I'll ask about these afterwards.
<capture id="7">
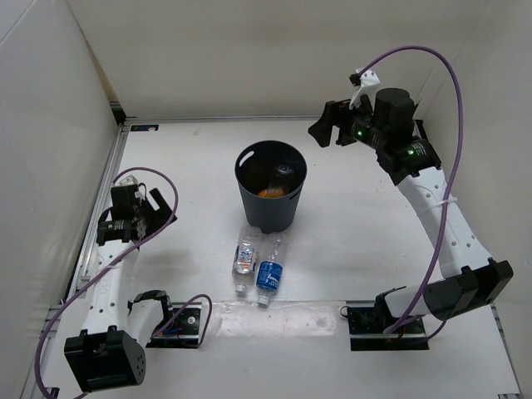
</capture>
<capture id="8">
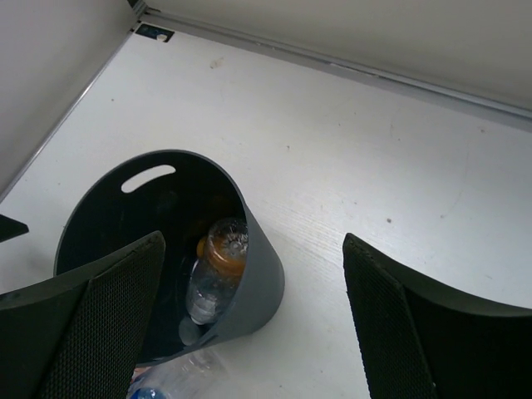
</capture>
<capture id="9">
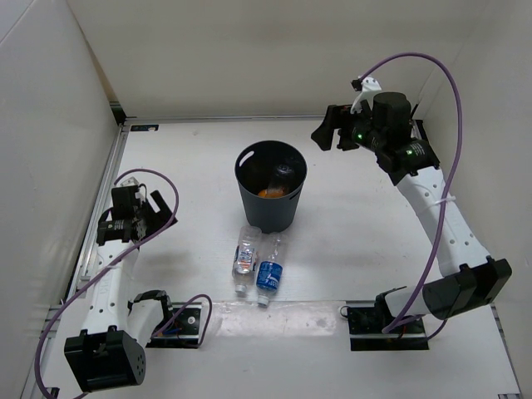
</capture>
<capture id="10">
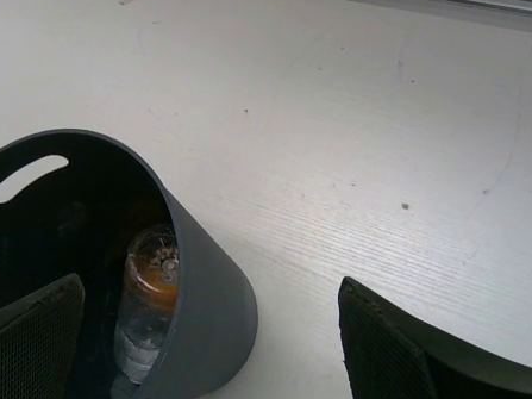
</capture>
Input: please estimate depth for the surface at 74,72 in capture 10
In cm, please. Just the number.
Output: 62.7
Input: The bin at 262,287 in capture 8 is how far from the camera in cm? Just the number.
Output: 32.0
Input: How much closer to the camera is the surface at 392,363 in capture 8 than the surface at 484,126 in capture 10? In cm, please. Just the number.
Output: 39.6
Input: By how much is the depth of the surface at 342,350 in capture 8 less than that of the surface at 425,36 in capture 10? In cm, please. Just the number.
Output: 9.4
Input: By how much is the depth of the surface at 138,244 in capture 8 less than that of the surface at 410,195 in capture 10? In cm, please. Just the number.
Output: 35.1
